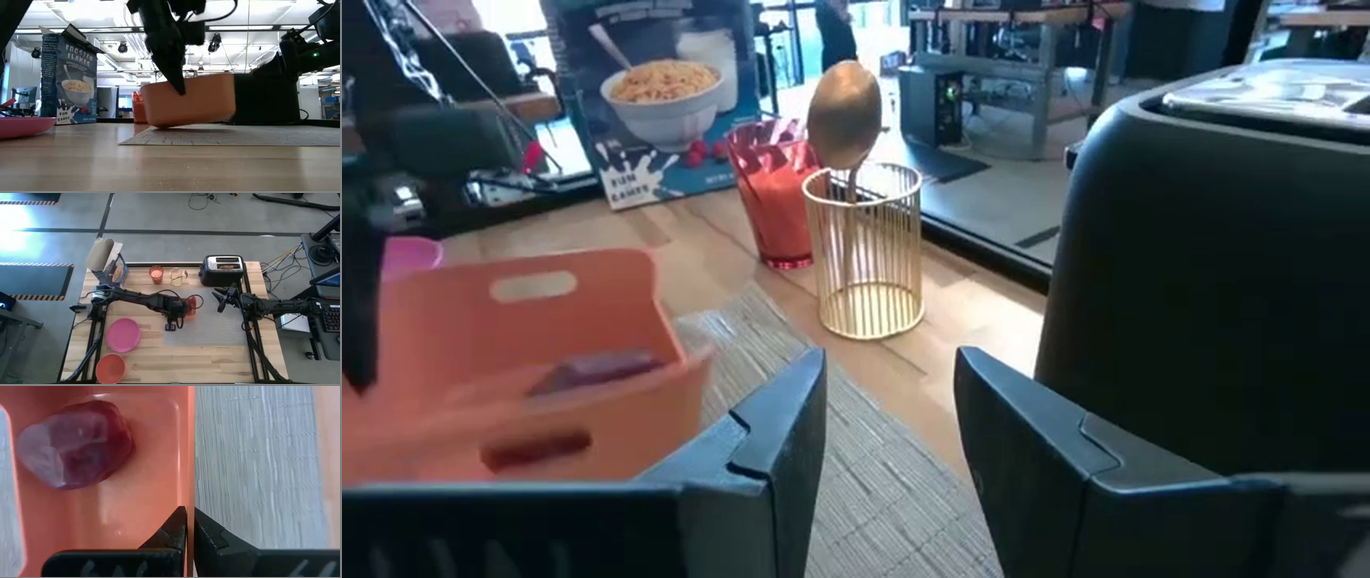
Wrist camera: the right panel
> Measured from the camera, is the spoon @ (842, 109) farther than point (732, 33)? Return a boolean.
False
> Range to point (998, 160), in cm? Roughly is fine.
~269 centimetres
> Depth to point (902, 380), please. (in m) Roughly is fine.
~0.30 metres
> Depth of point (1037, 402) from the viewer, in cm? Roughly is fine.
~8 centimetres
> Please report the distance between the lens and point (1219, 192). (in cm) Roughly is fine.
~13 centimetres
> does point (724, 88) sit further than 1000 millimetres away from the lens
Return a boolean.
False
